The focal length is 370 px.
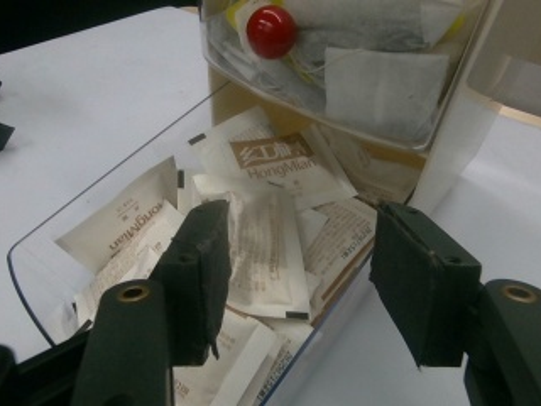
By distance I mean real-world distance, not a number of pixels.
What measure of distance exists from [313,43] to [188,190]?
9.7 centimetres

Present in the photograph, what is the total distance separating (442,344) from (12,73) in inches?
17.93

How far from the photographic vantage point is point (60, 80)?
0.368 m

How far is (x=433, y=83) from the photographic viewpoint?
0.117m

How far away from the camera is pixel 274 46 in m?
0.125

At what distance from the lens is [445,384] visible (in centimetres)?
17.7

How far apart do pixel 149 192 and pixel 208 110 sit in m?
0.055

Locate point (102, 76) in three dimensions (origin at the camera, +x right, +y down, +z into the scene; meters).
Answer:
(-0.174, -0.130, 0.377)

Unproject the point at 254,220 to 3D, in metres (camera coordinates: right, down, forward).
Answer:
(-0.007, 0.008, 0.159)

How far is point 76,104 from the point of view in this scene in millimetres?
339

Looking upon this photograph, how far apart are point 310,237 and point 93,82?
1.013 ft

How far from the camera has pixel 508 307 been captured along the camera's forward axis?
0.206 feet

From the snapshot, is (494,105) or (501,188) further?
(501,188)

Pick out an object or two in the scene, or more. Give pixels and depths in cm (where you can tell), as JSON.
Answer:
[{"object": "red knob", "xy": [273, 31], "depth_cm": 12.3}, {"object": "clear pulled-out drawer", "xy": [44, 279]}]

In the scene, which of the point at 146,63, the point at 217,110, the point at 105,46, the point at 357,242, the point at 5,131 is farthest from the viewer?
the point at 105,46

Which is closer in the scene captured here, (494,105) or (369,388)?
(369,388)

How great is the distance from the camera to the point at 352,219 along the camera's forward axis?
0.589ft

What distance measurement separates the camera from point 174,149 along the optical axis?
0.196 m
